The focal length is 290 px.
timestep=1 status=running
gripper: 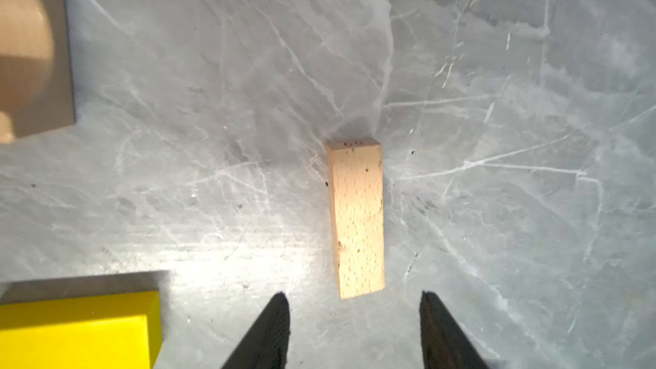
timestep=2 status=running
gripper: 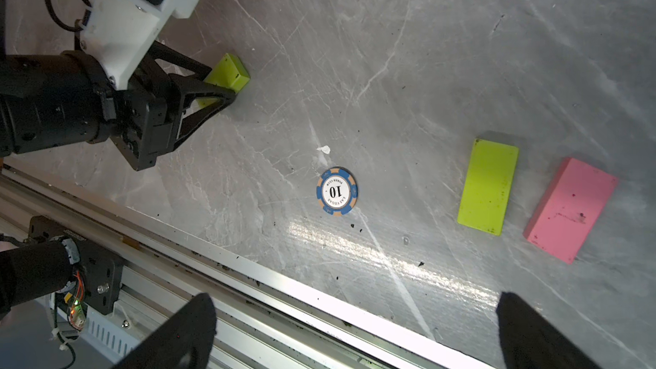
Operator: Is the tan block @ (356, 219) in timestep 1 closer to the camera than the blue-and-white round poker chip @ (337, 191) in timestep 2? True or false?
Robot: True
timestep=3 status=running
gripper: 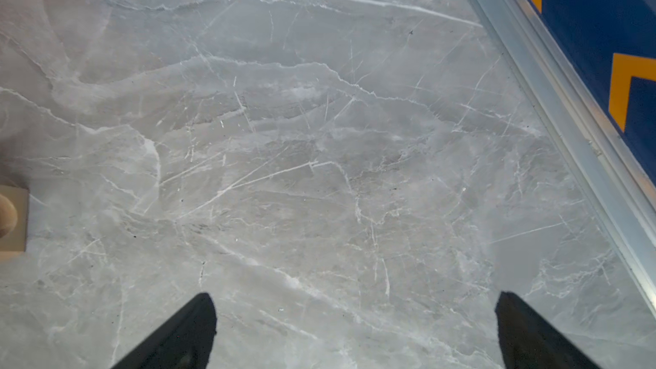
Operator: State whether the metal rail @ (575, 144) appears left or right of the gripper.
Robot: Right
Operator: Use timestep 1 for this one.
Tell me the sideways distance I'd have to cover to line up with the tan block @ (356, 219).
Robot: 0.3 centimeters right
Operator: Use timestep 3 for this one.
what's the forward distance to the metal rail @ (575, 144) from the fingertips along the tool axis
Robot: 18.2 centimeters
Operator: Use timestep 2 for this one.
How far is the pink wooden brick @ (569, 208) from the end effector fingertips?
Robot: 17.0 centimeters
